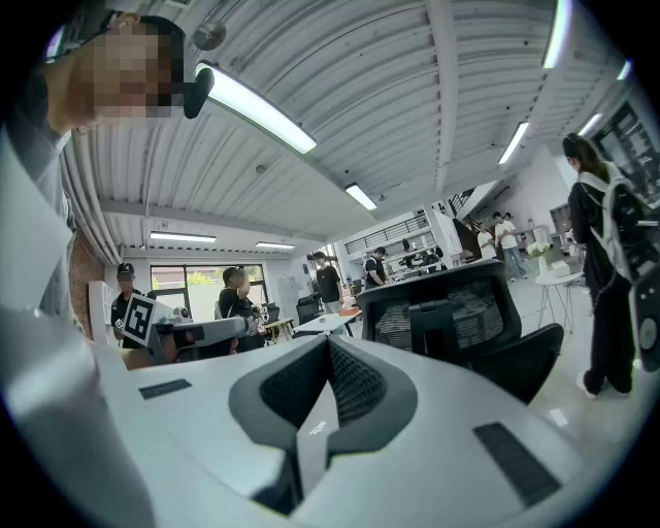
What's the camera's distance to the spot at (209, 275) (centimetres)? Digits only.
401.0
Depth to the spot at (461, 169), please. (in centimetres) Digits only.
268.2
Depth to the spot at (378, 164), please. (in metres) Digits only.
2.372
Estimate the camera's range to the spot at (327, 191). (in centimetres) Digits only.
286.5
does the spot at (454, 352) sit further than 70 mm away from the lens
Yep
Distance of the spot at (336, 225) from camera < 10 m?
Yep
